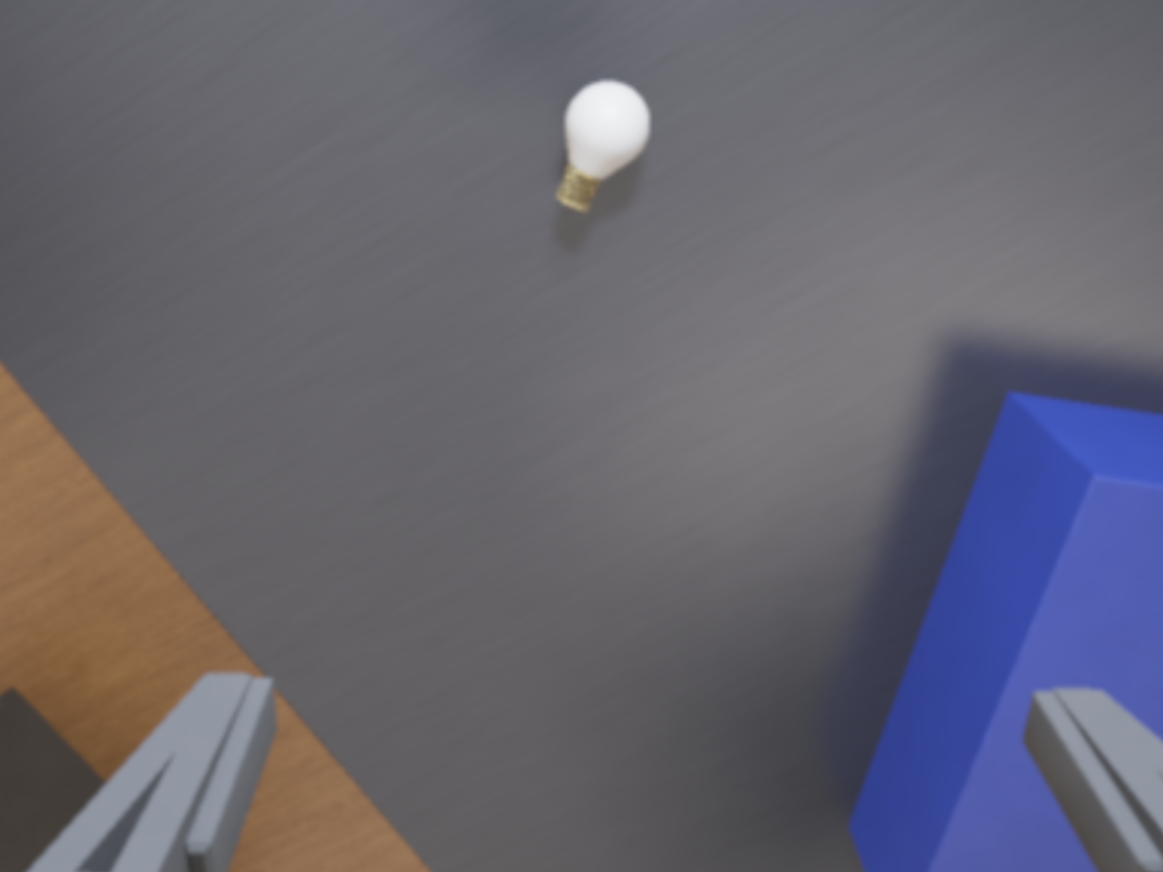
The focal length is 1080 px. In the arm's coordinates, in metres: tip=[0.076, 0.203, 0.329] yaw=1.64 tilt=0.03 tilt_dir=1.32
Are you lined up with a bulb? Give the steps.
Bulb: at (601, 137)
Spot straight below the gripper: (557, 142)
Offset right in the image ≈ 0.012 m
Offset up in the image ≈ 0.006 m
Image right, in the arm's axes = (cos(yaw), sin(yaw)) = (cos(1.64), sin(1.64)) = (-0.069, 0.998)
Image up, in the arm's axes = (-sin(yaw), cos(yaw)) = (-0.998, -0.069)
Move = offset right * image right + offset up * image up = 0.012 * (-0.069, 0.998) + 0.006 * (-0.998, -0.069) = (-0.007, 0.012) m
Goal = tip + move = (0.076, 0.203) + (-0.007, 0.012) = (0.069, 0.215) m
Distance to move = sqrt((-0.007)^2 + 0.012^2) = 0.014 m
Lined up (within 0.02 m)? 0.014 < 0.02, so yes
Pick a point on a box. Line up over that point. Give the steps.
Box: at (1106, 601)
Spot straight below the gripper: (557, 142)
Offset right in the image ≈ 0.184 m
Offset up in the image ≈ -0.138 m
Image right, in the arm's axes = (cos(yaw), sin(yaw)) = (cos(1.64), sin(1.64)) = (-0.069, 0.998)
Image up, in the arm's axes = (-sin(yaw), cos(yaw)) = (-0.998, -0.069)
Move = offset right * image right + offset up * image up = 0.184 * (-0.069, 0.998) + (-0.138) * (-0.998, -0.069) = (0.125, 0.193) m
Goal = tip + move = (0.076, 0.203) + (0.125, 0.193) = (0.201, 0.396) m
Distance to move = sqrt(0.125^2 + 0.193^2) = 0.230 m
Already lined up (within 0.02 m)? 0.230 >= 0.02, so no
